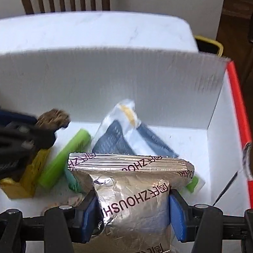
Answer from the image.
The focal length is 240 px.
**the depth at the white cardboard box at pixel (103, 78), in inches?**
9.6 in, roughly.

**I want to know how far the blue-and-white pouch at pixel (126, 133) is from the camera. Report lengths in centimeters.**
The depth is 21.3 cm.

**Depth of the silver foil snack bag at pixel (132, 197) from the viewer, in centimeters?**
12.6 cm from the camera.

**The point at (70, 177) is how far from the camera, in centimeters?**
Looks like 23.4 cm.

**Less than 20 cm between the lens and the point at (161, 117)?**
Nope

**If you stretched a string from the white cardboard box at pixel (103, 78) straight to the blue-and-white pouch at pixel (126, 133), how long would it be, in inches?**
My estimate is 2.7 in.

